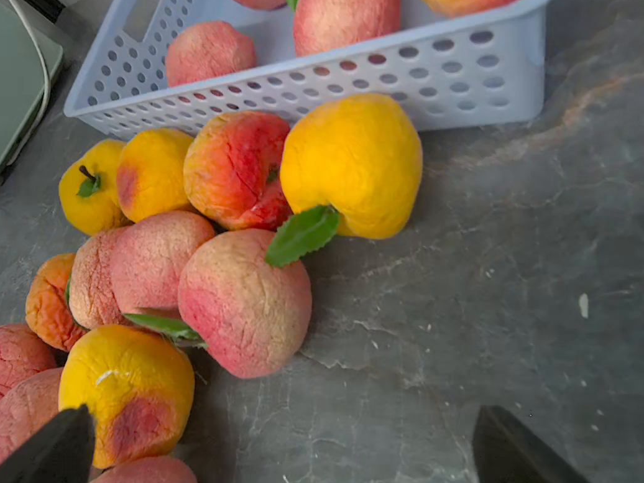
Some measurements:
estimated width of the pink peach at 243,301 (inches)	3
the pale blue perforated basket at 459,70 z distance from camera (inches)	7
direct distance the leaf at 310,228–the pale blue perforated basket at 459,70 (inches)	4
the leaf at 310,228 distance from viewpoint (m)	0.21
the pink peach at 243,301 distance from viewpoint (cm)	19
